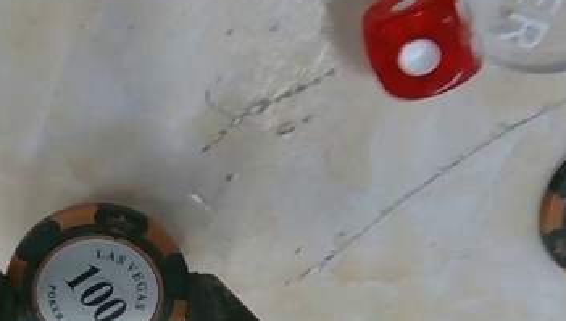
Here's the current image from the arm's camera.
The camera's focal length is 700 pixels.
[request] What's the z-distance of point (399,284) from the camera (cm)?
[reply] Along the camera's viewing axis, point (399,284) is 17.5 centimeters out.
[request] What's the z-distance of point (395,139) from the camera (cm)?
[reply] Along the camera's viewing axis, point (395,139) is 16.2 centimeters out.
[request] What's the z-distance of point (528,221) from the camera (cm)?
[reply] Along the camera's viewing axis, point (528,221) is 17.6 centimeters out.
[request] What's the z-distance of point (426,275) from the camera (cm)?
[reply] Along the camera's viewing axis, point (426,275) is 17.6 centimeters out.
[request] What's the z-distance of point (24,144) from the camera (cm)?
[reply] Along the camera's viewing axis, point (24,144) is 14.3 centimeters out.
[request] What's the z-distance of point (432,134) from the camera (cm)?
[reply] Along the camera's viewing axis, point (432,134) is 16.3 centimeters out.
